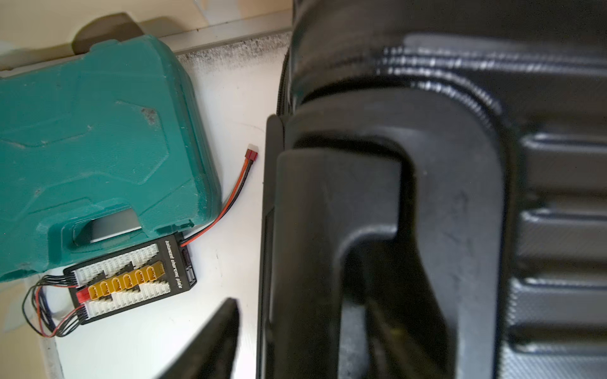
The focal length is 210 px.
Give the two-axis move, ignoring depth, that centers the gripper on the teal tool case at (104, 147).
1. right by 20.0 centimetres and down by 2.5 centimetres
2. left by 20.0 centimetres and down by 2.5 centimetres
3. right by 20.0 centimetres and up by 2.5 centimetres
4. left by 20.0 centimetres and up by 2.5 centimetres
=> 4. left by 20.0 centimetres and up by 2.5 centimetres
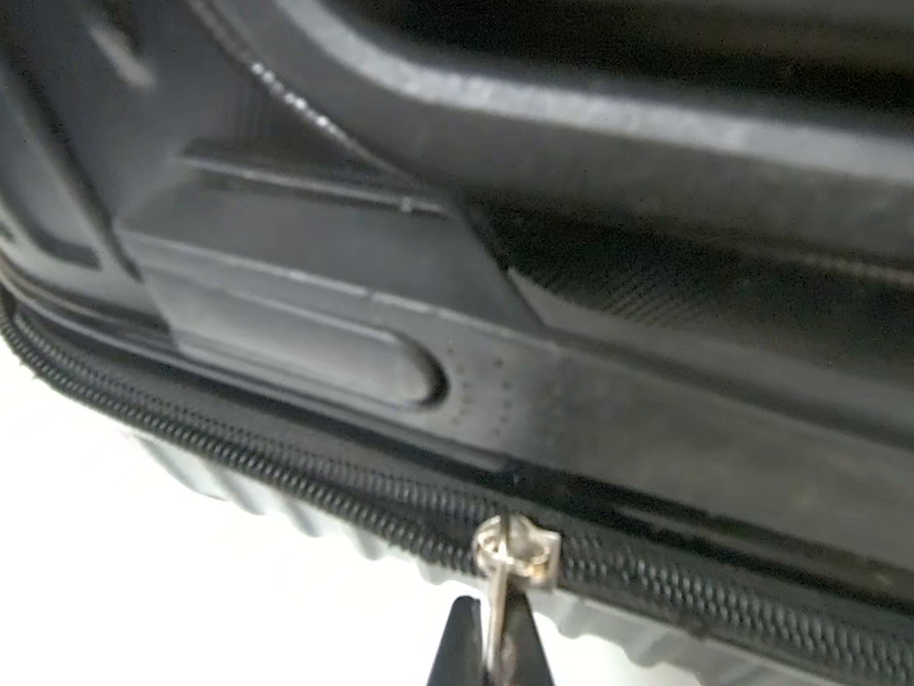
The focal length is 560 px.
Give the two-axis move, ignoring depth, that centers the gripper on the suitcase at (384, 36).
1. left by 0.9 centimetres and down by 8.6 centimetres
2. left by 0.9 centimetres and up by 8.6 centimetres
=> 2. left by 0.9 centimetres and up by 8.6 centimetres
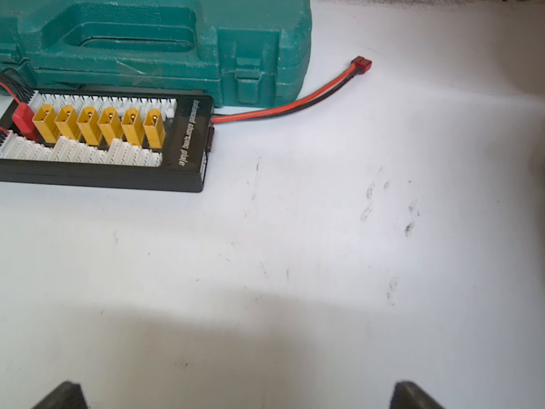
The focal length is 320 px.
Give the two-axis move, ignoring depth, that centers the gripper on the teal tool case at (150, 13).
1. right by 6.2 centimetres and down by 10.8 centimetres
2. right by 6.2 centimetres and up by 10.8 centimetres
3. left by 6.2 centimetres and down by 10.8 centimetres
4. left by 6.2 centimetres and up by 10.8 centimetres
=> 4. left by 6.2 centimetres and up by 10.8 centimetres
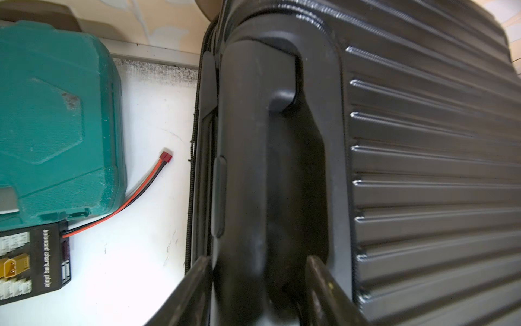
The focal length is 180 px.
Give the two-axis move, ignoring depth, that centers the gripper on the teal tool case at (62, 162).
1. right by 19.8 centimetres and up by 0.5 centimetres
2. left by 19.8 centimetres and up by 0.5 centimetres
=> 2. left by 19.8 centimetres and up by 0.5 centimetres
